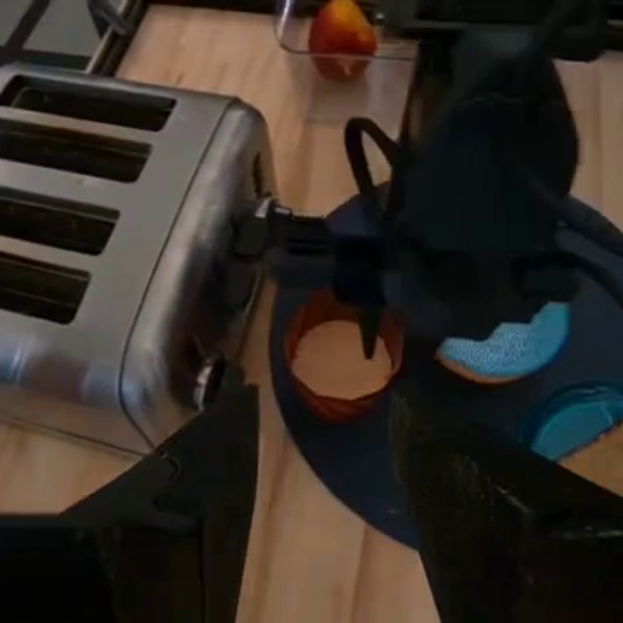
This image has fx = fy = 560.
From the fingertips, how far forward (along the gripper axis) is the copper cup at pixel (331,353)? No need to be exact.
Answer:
31 centimetres.
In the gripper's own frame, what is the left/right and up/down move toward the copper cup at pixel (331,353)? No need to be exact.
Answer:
Right: 3 centimetres and down: 12 centimetres.
